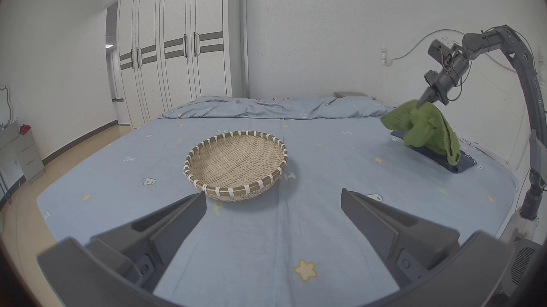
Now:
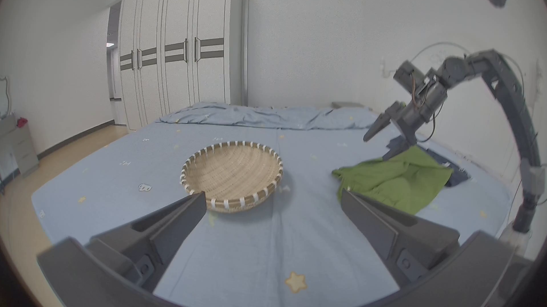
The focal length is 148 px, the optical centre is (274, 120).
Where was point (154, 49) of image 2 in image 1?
[153, 46]
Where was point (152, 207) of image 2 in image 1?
[157, 199]
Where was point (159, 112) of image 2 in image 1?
[161, 109]
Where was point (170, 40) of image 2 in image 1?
[169, 36]
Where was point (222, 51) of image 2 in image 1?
[221, 45]
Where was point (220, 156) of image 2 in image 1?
[224, 146]
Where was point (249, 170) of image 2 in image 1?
[253, 159]
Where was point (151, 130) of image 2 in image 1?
[154, 126]
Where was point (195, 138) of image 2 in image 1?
[198, 131]
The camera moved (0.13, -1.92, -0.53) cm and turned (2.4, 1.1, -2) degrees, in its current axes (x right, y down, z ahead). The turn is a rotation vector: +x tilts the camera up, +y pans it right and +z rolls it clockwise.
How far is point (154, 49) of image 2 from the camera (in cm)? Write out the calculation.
Match in image 1: (153, 46)
Lens distortion: too large to triangulate
Depth by eye: about 123.7 cm
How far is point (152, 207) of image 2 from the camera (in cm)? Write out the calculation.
Match in image 1: (157, 199)
Lens distortion: too large to triangulate
Depth by eye: about 27.3 cm
